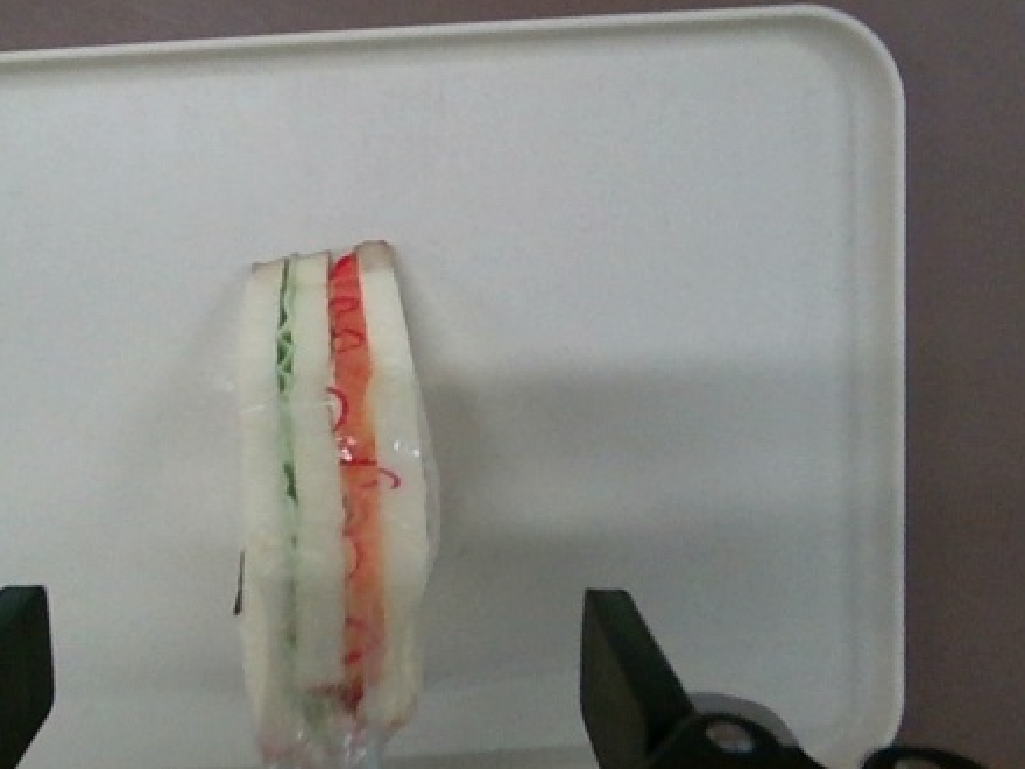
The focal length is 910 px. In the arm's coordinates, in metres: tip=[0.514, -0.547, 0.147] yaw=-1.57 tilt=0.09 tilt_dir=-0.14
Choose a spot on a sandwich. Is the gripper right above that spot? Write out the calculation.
Sandwich: at (336, 523)
Where the gripper would land: (339, 490)
Error right in the image ~ -0.001 m
Error up in the image ~ -0.007 m
Image right, in the arm's axes = (cos(yaw), sin(yaw)) = (cos(-1.57), sin(-1.57)) = (0.001, -1.000)
Image up, in the arm's axes = (-sin(yaw), cos(yaw)) = (1.000, 0.001)
Move = error right * image right + error up * image up = -0.001 * (0.001, -1.000) + (-0.007) * (1.000, 0.001) = (-0.007, 0.001) m
Goal = tip + move = (0.514, -0.547) + (-0.007, 0.001) = (0.507, -0.546) m
Distance to move = sqrt((-0.007)**2 + 0.001**2) = 0.007 m
Lined up (within 0.02 m)? 0.007 < 0.02, so yes
